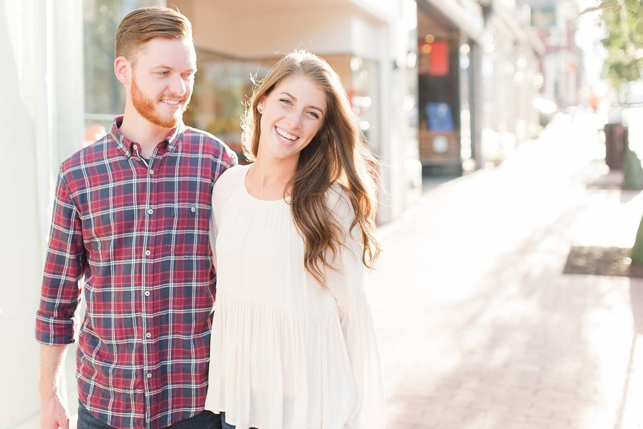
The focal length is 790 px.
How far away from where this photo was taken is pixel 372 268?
93.5 inches

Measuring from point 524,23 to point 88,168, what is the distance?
33.9m

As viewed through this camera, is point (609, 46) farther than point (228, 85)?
Yes

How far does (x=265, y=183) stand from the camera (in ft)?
7.55

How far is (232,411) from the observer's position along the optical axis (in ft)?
7.44

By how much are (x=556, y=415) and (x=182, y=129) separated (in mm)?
3301

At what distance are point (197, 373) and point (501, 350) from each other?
13.9 feet

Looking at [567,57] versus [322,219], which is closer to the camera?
[322,219]

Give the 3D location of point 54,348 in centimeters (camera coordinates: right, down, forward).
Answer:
(-80, 40, 235)

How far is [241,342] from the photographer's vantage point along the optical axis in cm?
224

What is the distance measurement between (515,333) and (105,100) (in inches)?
149

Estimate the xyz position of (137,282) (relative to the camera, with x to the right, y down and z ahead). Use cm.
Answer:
(-53, 20, 226)

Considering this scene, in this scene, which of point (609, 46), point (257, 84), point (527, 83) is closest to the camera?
point (257, 84)

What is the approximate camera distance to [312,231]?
2.12m

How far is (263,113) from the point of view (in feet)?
7.54

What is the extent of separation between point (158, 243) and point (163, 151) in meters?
0.28

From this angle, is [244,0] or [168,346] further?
[244,0]

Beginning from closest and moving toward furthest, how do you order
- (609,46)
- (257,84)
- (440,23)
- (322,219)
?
1. (322,219)
2. (257,84)
3. (609,46)
4. (440,23)

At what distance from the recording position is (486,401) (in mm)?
5068

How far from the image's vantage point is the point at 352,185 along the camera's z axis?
89.2 inches

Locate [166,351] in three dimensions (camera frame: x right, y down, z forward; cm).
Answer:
(-46, 40, 233)

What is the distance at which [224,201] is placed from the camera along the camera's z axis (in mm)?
2367

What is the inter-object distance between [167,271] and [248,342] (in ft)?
1.05
